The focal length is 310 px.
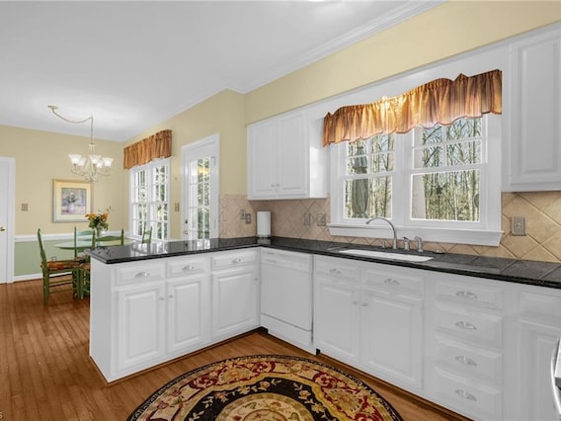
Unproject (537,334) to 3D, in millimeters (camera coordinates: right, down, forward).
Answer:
(1353, 653, 1625)

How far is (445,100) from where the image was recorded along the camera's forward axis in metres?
2.35

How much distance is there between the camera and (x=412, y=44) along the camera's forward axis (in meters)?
2.44

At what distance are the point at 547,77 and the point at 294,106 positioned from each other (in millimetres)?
2110

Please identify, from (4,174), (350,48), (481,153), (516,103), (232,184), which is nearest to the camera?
(516,103)

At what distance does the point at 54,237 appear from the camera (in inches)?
229

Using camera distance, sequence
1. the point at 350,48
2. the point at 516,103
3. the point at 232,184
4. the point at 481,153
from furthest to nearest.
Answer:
the point at 232,184, the point at 350,48, the point at 481,153, the point at 516,103

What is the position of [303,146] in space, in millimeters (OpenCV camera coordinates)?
(244, -678, 3254)

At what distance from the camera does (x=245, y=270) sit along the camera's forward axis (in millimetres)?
3144

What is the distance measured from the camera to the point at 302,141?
10.7ft

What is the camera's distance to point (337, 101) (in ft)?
9.86

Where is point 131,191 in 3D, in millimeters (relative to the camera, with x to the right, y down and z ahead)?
(-3136, -405, 6383)

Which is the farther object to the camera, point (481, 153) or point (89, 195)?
point (89, 195)

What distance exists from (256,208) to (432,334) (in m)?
2.58

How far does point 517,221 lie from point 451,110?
927 millimetres

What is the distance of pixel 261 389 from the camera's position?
2217 millimetres

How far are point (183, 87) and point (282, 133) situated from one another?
5.11 ft

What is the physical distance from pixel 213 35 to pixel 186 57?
0.56 m

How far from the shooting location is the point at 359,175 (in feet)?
10.3

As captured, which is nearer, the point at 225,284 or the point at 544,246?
the point at 544,246

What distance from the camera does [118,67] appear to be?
338cm

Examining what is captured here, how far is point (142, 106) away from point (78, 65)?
128cm

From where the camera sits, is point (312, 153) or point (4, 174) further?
point (4, 174)
